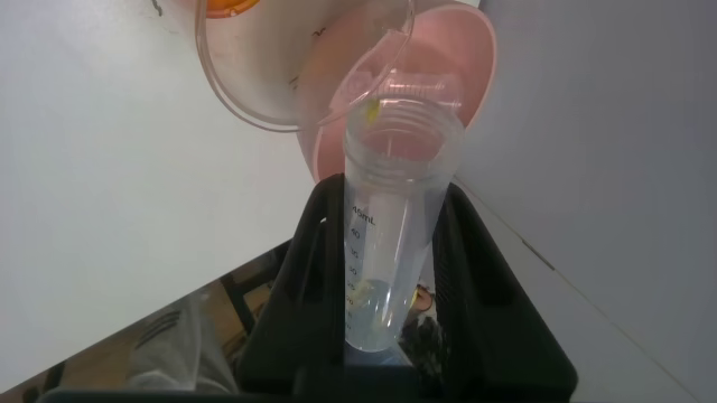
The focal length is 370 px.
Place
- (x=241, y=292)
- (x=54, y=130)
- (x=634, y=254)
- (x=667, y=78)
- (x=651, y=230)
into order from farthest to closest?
(x=241, y=292), (x=634, y=254), (x=651, y=230), (x=667, y=78), (x=54, y=130)

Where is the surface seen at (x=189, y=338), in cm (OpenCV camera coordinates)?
(-49.7, 39.9, 108.3)

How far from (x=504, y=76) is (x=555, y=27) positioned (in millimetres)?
64

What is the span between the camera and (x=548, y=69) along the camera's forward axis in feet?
0.946

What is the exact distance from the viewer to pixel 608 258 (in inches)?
12.81

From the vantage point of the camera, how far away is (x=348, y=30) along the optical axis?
20.0 centimetres

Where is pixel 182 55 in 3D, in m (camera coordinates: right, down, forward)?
(-0.096, -0.083, 0.198)

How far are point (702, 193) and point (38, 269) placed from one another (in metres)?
0.444

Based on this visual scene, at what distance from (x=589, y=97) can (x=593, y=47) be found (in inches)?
1.44

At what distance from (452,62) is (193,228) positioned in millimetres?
241

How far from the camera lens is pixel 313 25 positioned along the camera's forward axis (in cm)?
23.1

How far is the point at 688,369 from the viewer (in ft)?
1.025

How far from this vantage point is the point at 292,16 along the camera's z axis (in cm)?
21.9

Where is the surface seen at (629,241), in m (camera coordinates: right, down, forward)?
(0.228, 0.030, 0.300)

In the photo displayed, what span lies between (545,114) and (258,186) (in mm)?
253

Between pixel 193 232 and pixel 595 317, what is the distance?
0.404 metres

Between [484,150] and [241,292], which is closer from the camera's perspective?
[484,150]

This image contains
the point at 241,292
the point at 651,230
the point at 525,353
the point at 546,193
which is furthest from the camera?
the point at 241,292

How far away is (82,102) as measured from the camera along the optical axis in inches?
7.32

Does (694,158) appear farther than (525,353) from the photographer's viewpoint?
Yes

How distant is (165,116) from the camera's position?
0.217 metres

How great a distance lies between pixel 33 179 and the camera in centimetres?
19.8

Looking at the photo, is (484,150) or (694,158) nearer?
(694,158)
